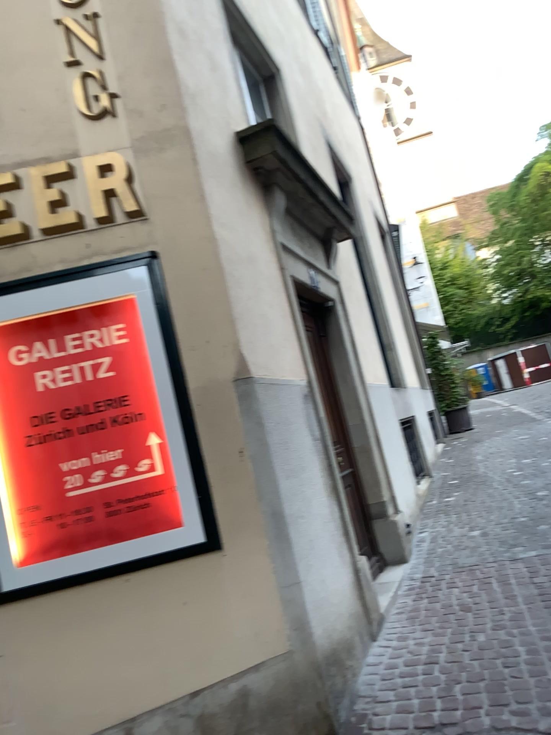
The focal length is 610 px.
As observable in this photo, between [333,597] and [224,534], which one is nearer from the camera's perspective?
[224,534]

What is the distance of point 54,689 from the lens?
2.71 m

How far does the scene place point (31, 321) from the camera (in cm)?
300

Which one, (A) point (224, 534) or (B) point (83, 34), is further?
(B) point (83, 34)

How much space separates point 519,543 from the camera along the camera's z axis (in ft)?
15.6

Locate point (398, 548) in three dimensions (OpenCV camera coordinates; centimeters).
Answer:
(97, 146, 487)

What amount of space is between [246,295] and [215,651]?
5.83ft

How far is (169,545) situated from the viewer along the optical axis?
9.09ft

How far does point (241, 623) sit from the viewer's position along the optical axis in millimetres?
2775

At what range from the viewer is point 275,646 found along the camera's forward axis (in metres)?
2.77

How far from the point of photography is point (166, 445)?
2.86m

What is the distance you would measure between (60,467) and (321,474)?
5.00 feet

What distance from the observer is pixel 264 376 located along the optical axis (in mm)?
3273

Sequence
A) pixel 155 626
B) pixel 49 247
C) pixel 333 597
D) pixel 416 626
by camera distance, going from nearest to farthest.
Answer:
pixel 155 626
pixel 49 247
pixel 333 597
pixel 416 626

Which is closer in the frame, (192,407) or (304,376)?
(192,407)

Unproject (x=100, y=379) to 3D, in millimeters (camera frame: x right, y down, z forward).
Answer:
(-858, 66, 2980)

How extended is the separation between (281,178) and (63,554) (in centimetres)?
276

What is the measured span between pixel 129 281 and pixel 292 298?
1.60 m

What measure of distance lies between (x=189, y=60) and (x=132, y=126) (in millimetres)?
654

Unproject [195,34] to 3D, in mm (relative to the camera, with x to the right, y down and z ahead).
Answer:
(-483, -1964, 3633)

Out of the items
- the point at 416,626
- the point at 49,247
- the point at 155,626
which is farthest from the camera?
the point at 416,626

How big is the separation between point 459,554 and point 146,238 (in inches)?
139

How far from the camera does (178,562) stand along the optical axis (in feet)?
9.18
